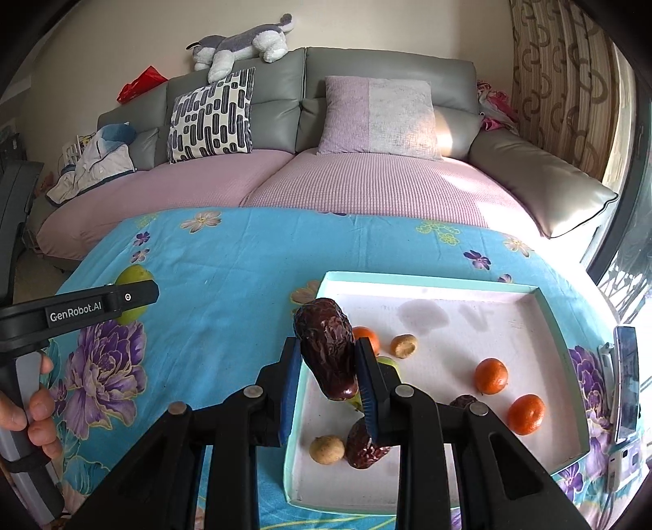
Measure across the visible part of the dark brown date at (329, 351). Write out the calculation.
Actual size ≈ 5.4 cm
Edge pixels: (313, 300), (345, 399)
Size in pixels = √((345 - 313)² + (399 - 300)²) = 104 px
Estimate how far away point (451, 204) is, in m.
0.471
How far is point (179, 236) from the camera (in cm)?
39.9
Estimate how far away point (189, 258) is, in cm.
35.6
